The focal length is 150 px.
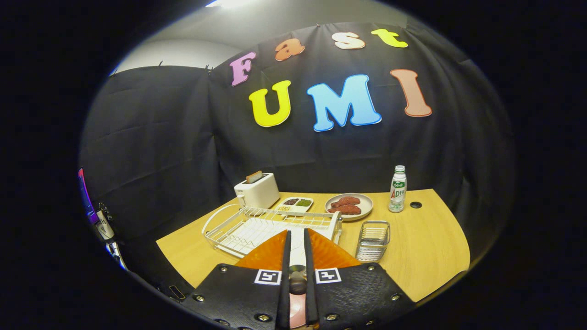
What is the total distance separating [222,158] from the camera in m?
1.050

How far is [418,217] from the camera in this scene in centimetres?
37.7

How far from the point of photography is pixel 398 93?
1.626ft

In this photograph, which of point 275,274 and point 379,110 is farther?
point 379,110

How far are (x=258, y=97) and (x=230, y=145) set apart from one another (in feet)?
1.426

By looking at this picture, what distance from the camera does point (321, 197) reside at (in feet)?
2.420

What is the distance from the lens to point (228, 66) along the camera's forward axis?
81.6 cm

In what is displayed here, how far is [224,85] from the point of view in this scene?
0.868 metres

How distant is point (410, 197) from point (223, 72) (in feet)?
5.084

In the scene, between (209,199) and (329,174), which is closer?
(329,174)

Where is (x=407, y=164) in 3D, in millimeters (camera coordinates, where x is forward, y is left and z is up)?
(577, -523, 34)

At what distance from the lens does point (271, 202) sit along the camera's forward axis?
72.2 centimetres

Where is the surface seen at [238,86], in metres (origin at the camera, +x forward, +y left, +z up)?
(0.859, 0.429, 0.700)

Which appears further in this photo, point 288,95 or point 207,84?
point 207,84

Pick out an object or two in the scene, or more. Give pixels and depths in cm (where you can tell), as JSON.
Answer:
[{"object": "bench", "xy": [426, 247]}, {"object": "toaster", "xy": [257, 190], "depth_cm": 63.6}, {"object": "empty wire basket", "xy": [373, 239]}, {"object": "wire rack", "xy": [257, 227]}, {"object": "divided tray", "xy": [295, 204], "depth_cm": 67.5}, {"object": "bottle", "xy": [397, 189], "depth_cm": 43.3}]

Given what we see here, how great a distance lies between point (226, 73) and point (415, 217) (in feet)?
5.011

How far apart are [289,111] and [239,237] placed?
737mm

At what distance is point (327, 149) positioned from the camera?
73.6 centimetres
